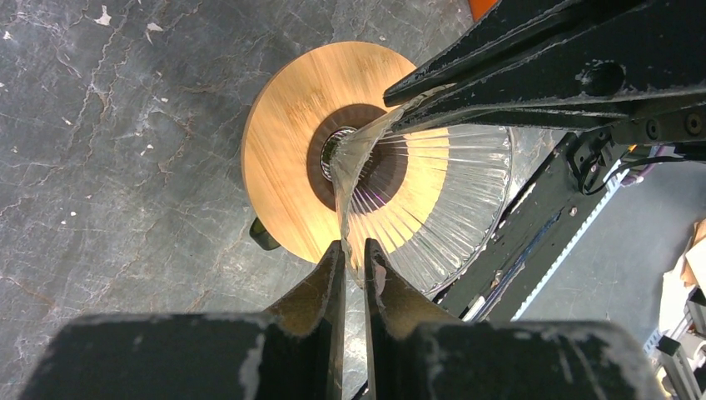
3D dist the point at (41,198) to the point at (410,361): 26.5cm
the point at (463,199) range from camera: 19.4cm
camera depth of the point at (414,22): 29.1cm
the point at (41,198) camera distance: 21.2cm
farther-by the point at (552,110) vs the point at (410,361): 9.1cm
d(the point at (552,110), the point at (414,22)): 20.4cm
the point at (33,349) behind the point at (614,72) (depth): 15.0cm
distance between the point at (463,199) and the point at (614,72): 11.8cm
